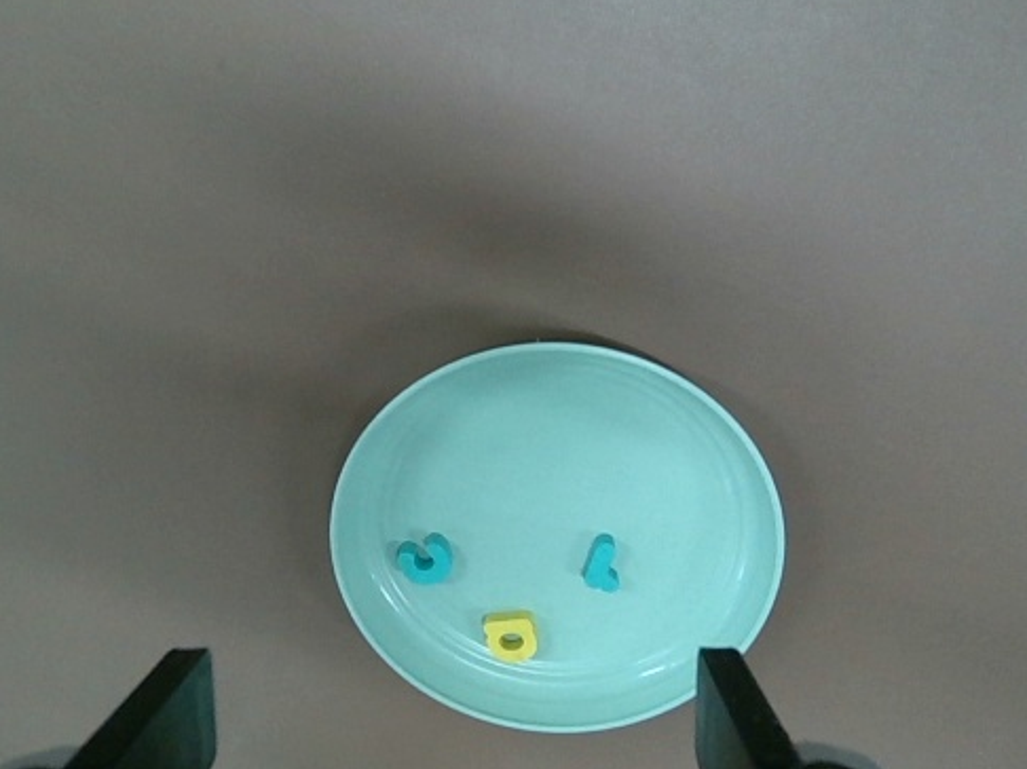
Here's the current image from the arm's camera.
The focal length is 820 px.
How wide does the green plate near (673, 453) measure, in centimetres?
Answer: 19.7 centimetres.
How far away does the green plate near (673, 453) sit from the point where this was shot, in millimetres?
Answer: 361 millimetres.
